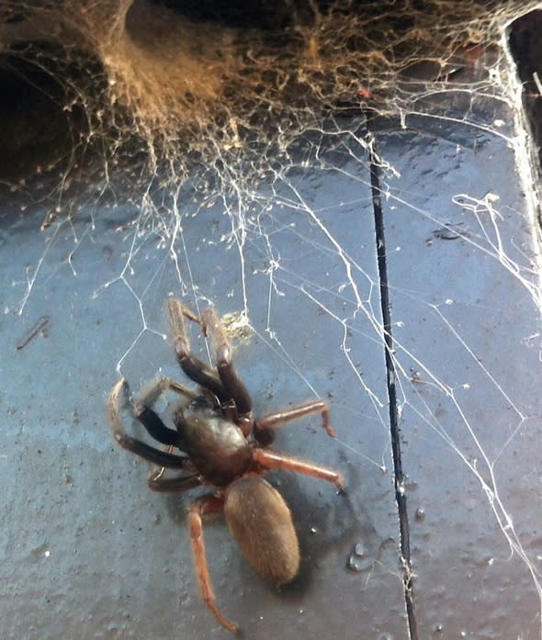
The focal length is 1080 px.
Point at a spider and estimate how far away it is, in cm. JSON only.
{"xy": [220, 454], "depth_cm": 10.2}
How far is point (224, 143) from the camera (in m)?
0.13
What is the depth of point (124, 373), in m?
0.12
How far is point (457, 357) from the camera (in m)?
0.11
